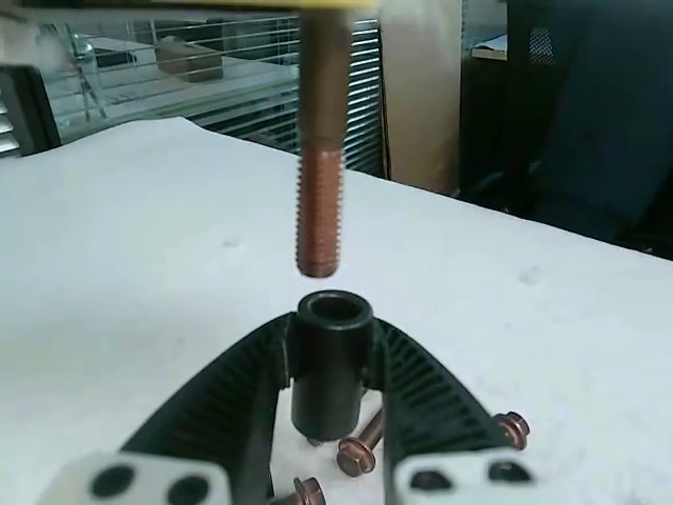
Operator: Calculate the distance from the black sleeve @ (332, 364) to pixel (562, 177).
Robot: I'd say 59.7cm.
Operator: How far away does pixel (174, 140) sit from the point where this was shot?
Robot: It's 69.2cm away.
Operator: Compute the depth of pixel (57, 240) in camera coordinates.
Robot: Its depth is about 44.1cm.
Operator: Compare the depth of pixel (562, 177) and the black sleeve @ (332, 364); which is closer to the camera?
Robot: It's the black sleeve @ (332, 364).
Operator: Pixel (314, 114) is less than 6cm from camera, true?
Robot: no
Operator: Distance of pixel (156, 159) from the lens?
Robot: It's 62.2cm away.
